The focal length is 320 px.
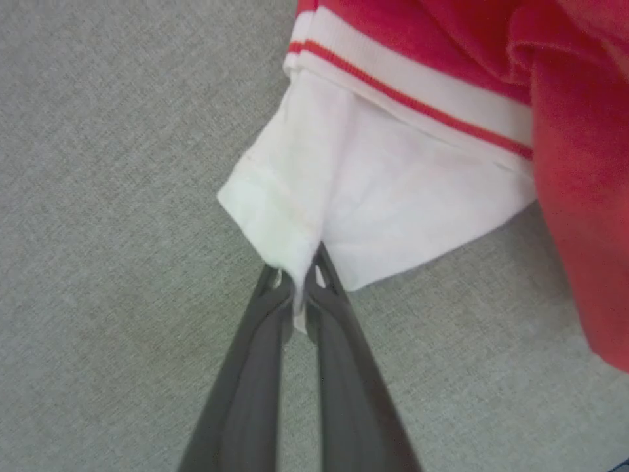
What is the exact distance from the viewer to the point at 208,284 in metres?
0.120

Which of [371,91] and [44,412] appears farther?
[44,412]

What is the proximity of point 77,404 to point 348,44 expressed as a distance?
0.602 feet

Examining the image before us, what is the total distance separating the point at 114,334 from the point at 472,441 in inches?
6.04

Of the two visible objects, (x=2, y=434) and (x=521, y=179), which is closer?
(x=521, y=179)

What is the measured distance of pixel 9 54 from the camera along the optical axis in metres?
0.109

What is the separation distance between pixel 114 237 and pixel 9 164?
2.17 inches

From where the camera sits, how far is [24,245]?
0.393 ft

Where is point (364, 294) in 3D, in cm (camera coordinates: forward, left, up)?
(12.1, -1.8, -2.1)

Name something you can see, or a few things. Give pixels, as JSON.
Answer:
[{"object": "red T-shirt", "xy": [609, 197]}]

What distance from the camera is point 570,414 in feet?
0.440

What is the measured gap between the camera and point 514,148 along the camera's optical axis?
0.111 metres

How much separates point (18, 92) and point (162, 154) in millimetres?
67

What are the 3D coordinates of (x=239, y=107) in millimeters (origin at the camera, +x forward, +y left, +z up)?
(110, 27, 46)

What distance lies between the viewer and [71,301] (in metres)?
0.123

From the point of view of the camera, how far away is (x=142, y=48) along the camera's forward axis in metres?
0.108

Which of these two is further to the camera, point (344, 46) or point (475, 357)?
point (475, 357)

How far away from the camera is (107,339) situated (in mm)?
125
